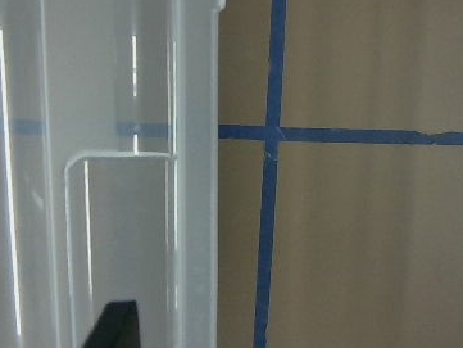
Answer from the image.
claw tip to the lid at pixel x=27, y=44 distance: 30 centimeters
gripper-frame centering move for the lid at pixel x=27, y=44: left: 17 centimeters, up: 7 centimeters
